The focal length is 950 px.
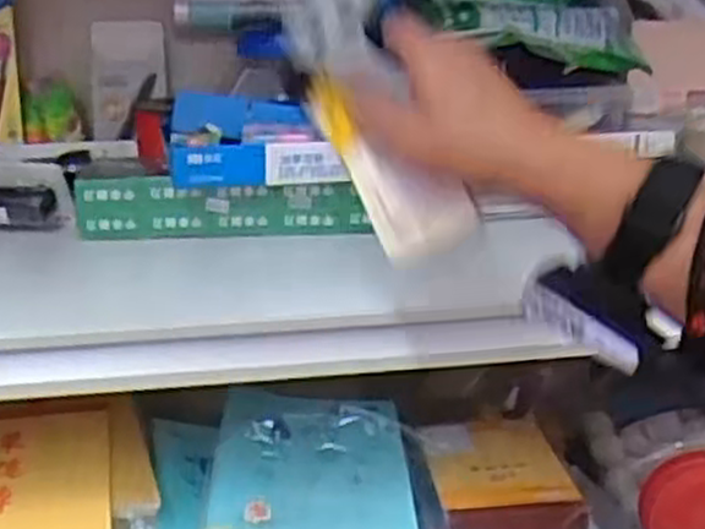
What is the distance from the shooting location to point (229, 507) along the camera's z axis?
0.802m

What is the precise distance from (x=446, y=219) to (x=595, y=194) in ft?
0.279

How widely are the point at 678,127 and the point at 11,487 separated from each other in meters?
0.744

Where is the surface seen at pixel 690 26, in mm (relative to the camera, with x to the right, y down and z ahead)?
(380, -267, 1061)

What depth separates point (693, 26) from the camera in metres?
1.059

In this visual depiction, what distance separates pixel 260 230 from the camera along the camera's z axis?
931 millimetres

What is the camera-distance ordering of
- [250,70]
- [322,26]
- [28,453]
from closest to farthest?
1. [322,26]
2. [28,453]
3. [250,70]

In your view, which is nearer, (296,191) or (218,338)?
(218,338)

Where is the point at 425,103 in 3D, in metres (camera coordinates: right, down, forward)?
(0.038, -0.085, 0.498)

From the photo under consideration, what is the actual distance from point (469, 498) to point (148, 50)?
589 millimetres

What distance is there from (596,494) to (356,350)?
1.141 feet

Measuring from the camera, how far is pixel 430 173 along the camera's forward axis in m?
0.510

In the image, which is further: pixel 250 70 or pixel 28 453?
pixel 250 70

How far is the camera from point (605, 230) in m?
0.470

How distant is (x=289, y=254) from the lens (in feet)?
2.972

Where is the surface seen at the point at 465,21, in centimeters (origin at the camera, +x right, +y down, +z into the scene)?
(11.3, -24.3, 94.2)

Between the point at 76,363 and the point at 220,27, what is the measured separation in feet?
1.614

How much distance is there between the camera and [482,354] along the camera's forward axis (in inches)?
30.23

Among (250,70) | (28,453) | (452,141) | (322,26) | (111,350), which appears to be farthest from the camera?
(250,70)

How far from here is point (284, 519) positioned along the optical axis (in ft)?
2.634

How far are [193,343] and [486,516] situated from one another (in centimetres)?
31.0

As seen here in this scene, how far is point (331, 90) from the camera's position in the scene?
1.776ft
